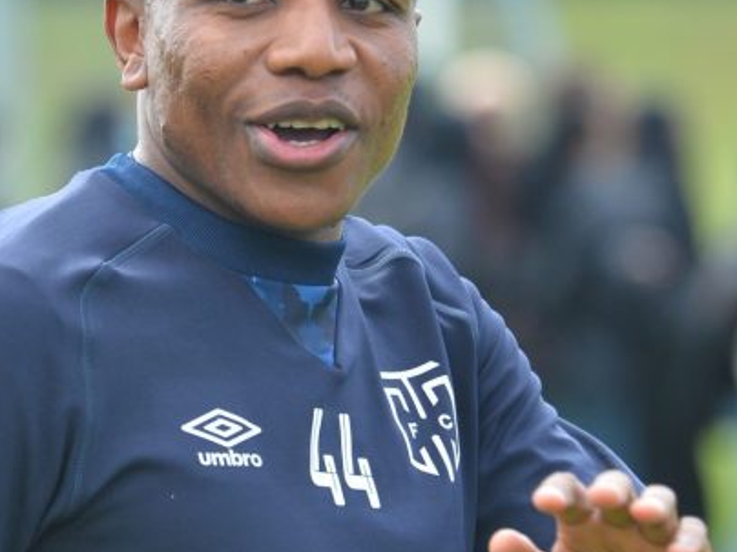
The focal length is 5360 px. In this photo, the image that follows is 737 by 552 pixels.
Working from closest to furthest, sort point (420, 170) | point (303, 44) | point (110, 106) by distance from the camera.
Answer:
point (303, 44) → point (420, 170) → point (110, 106)

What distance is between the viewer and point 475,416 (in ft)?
17.4

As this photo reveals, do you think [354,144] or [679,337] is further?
[679,337]

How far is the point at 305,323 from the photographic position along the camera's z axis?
196 inches

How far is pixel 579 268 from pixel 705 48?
48581mm

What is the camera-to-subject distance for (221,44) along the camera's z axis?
4.79 metres

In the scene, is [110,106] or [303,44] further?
[110,106]

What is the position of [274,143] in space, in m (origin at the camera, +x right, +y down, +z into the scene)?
(-0.08, -0.12, 4.82)

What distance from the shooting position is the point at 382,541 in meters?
4.85

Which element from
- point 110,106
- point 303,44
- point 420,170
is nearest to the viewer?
point 303,44

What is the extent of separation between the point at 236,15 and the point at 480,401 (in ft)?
2.43

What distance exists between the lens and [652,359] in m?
18.6

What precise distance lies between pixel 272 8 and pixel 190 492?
1.53 feet

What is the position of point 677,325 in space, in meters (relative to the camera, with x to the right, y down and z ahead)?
(1.08, 0.17, 18.80)

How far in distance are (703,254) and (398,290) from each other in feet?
52.6

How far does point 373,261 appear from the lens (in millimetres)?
5321

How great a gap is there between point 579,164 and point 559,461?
14.9 meters

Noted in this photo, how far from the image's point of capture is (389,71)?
4915mm

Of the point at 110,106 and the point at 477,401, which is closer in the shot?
the point at 477,401

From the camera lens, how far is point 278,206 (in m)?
4.87

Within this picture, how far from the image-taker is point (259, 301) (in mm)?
4917

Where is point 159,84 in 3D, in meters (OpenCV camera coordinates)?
(-0.19, -0.18, 4.93)

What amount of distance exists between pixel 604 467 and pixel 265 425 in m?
0.82
